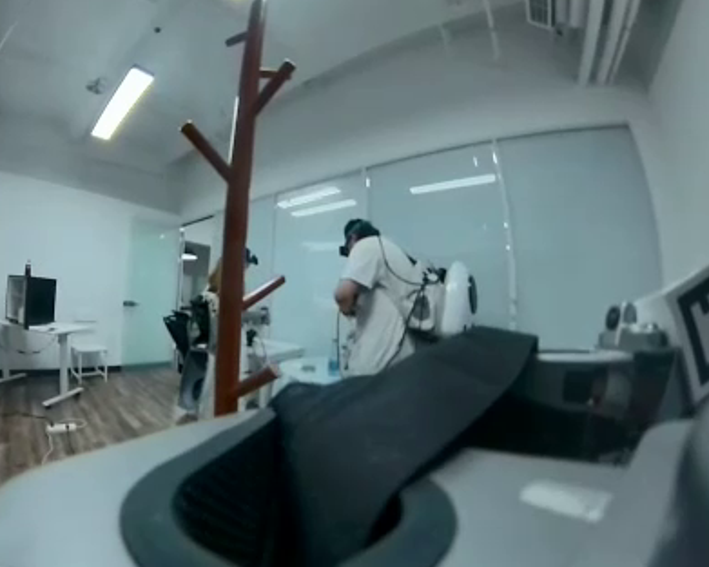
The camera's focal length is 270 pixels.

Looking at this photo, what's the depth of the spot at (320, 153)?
approx. 2.83 meters
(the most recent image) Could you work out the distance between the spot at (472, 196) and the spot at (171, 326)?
approx. 3.19 meters
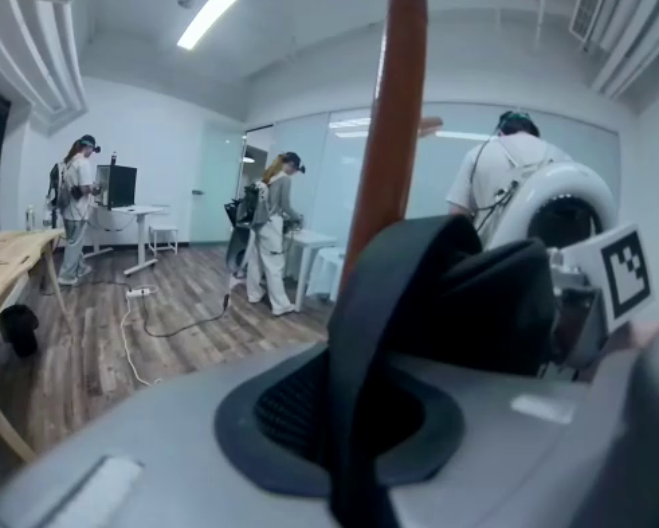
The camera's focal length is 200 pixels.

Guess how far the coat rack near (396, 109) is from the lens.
approx. 0.10 meters
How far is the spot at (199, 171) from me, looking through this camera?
approx. 3.04 meters
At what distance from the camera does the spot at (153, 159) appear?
approx. 2.36 meters
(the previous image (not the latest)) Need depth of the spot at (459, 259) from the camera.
approx. 2.23 meters
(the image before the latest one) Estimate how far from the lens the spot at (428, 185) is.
approx. 2.38 meters
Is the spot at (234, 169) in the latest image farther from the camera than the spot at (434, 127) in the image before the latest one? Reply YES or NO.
YES
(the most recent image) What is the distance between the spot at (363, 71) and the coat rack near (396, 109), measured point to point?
approx. 3.11 meters
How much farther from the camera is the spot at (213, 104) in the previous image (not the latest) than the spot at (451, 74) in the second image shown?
1.14 meters
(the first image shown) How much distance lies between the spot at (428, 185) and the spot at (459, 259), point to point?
approx. 0.69 meters
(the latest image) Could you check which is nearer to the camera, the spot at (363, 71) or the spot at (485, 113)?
the spot at (485, 113)
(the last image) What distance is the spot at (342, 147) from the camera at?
approx. 2.36 meters
